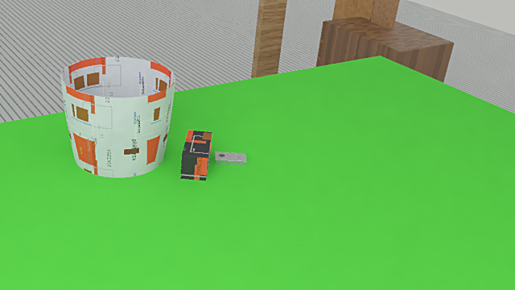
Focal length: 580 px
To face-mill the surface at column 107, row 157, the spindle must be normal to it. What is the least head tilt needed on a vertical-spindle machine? 82 degrees
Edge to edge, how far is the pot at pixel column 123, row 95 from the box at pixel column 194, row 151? 3.4cm
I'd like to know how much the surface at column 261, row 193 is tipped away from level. 0 degrees
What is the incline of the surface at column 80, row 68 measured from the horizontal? 88 degrees
